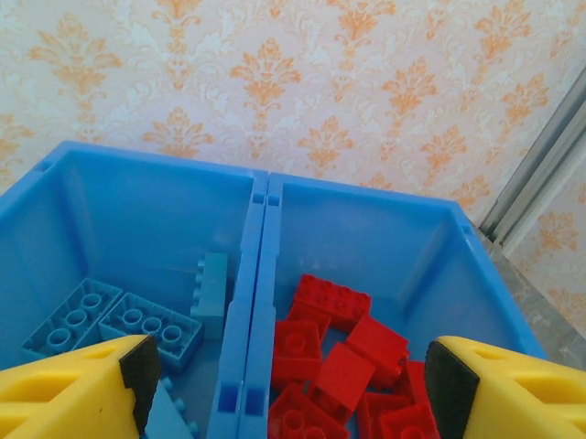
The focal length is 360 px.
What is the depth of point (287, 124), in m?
0.338
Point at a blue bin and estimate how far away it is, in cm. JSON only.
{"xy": [409, 251], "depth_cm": 30.3}
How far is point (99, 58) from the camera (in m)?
0.266
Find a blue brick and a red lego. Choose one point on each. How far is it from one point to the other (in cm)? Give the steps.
Blue brick: at (135, 315), depth: about 25.6 cm
Red lego: at (336, 390), depth: about 22.8 cm
Difference across the image: about 14.6 cm
Depth difference = 25.6 - 22.8 = 2.8 cm
Total distance = sqrt(difference across the image^2 + depth difference^2) = sqrt(14.6^2 + 2.8^2) = 14.9 cm
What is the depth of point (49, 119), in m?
0.285
